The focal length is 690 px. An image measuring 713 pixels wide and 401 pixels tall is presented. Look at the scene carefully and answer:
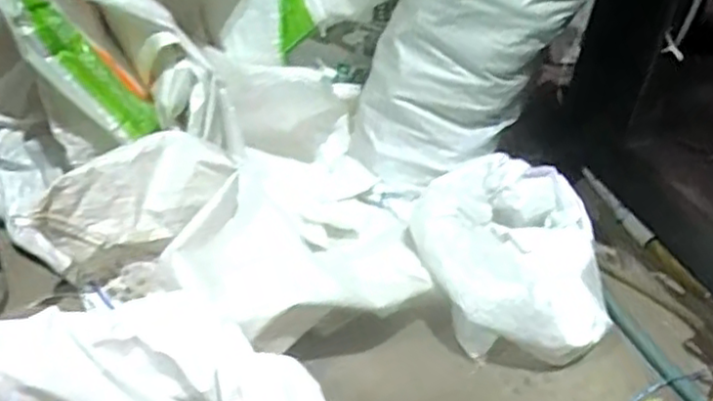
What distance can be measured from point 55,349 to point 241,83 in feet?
2.49

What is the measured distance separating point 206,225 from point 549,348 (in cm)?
50.6

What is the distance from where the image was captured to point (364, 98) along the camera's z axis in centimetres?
123.9

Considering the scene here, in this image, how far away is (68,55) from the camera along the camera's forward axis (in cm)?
97.4

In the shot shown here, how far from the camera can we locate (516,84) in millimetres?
1150

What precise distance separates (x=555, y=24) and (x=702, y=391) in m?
0.59

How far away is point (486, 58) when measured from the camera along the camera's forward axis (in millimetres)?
1134

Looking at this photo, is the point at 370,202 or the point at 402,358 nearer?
the point at 402,358

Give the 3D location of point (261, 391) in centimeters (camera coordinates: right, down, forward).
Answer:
(-7.2, 14.4, 52.0)

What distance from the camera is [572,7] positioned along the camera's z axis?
1067 millimetres

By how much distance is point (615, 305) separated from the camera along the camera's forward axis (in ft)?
3.61

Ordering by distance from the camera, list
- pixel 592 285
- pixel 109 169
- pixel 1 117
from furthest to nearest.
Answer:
1. pixel 1 117
2. pixel 592 285
3. pixel 109 169

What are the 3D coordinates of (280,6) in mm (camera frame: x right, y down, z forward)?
(-138, -354, 1263)

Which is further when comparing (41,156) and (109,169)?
(41,156)

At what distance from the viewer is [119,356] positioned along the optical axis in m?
0.57

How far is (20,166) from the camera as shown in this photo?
114.8 cm

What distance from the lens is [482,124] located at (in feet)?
3.88

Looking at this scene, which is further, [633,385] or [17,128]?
[17,128]

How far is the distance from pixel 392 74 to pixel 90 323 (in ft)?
2.44

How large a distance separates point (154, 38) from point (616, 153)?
85.6 centimetres

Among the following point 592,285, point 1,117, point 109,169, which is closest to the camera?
point 109,169

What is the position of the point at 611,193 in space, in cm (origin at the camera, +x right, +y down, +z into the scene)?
(49.0, -1.4, 132.6)

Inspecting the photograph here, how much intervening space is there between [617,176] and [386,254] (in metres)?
0.51
